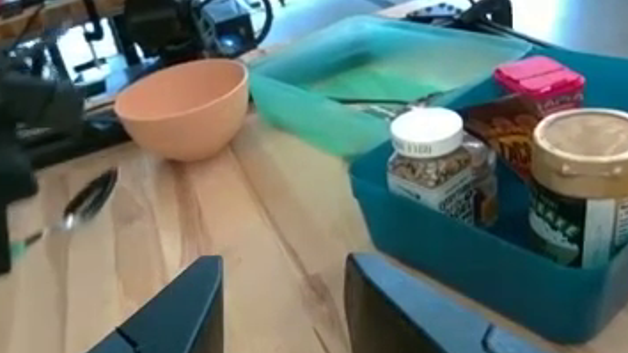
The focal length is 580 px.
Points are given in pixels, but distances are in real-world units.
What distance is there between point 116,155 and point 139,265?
237 millimetres

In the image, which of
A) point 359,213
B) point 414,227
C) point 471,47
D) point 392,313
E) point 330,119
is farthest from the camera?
point 471,47

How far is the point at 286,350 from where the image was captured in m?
0.382

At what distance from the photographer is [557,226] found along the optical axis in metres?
0.343

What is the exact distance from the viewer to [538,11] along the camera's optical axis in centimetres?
323.9

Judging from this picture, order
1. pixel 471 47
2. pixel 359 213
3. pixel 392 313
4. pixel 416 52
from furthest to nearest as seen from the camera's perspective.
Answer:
pixel 416 52
pixel 471 47
pixel 359 213
pixel 392 313

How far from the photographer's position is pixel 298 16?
3.653m

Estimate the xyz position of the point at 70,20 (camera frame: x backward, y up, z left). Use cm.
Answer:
(-166.9, 47.1, 73.4)

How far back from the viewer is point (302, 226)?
0.495m

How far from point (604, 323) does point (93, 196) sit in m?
0.476

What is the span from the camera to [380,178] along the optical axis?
17.77 inches

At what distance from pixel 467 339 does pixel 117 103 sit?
1.929ft

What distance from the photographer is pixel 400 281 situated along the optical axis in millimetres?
93

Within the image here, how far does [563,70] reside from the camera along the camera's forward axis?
18.45 inches

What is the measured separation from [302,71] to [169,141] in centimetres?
21.3

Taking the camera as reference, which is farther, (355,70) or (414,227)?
(355,70)

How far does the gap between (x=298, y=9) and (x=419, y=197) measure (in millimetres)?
3551

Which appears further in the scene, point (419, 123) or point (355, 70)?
point (355, 70)

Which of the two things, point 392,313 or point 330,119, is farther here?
point 330,119

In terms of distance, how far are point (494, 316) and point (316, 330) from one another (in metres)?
0.114

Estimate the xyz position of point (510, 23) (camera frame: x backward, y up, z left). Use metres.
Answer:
(-0.806, 0.202, -0.256)

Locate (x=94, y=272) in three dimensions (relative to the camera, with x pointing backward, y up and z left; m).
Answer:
(-0.485, -0.084, 0.192)

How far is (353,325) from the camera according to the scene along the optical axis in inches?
3.91
